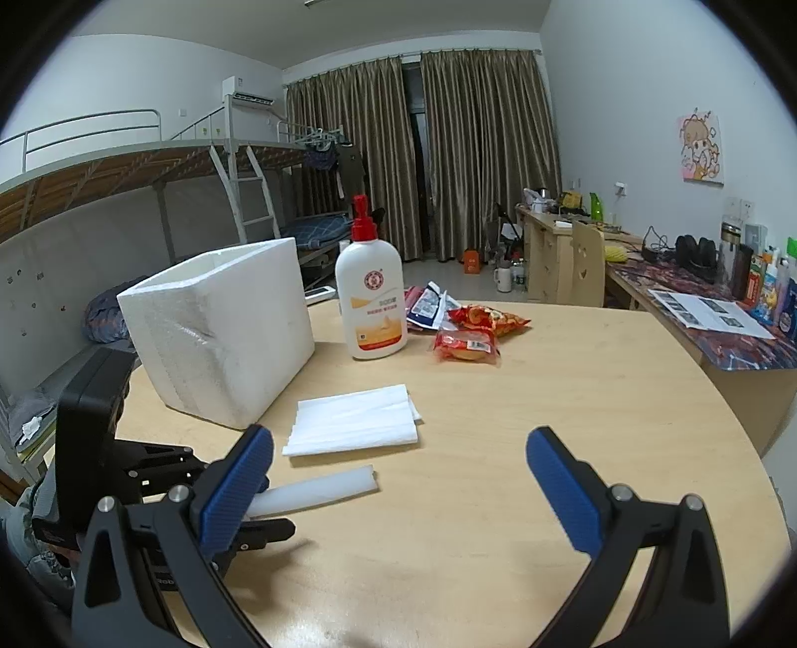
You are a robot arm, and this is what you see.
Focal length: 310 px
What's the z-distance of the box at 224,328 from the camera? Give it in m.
0.235 m
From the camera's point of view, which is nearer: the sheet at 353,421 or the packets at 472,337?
the sheet
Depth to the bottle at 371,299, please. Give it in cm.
33.9 cm
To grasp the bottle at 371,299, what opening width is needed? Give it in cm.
7.7 cm
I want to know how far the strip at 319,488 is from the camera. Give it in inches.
7.9 in
